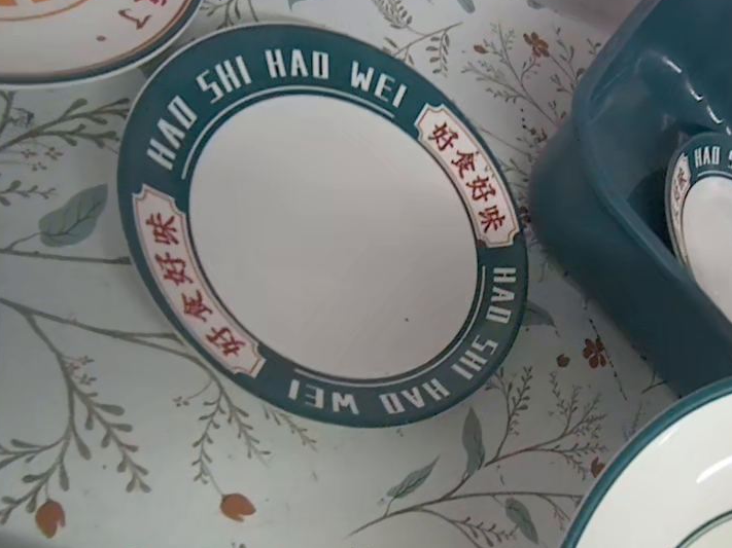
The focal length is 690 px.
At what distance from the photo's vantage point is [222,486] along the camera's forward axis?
26.2 centimetres

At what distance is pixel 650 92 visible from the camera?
45.3 cm

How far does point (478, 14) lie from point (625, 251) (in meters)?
0.185

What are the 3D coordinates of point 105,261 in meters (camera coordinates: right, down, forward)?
(-0.092, -0.003, 0.282)

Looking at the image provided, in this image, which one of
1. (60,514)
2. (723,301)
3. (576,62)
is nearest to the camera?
(60,514)

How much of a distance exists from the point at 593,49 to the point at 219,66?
261 millimetres

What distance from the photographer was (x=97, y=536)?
0.243 m

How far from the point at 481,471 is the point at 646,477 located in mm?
128

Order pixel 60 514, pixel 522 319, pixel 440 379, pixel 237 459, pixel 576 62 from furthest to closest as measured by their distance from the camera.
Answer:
pixel 576 62
pixel 522 319
pixel 440 379
pixel 237 459
pixel 60 514

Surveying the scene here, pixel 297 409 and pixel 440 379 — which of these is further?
pixel 440 379

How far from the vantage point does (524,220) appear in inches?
14.60

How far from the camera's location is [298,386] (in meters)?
0.273

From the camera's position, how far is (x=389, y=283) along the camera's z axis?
320mm

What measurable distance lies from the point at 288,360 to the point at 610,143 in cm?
24.9

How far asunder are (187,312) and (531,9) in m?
0.304

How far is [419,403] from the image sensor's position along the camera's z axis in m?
0.284

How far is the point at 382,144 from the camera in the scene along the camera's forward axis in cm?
34.7

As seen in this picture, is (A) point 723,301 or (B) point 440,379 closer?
(B) point 440,379

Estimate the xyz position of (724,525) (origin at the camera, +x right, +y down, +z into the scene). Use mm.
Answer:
(108, 71, 186)

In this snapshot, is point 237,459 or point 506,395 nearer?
point 237,459

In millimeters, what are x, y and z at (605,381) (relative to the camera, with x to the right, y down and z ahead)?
(128, 54, 349)

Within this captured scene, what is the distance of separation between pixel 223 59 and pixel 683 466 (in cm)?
24.5

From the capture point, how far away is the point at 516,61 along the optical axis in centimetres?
42.4
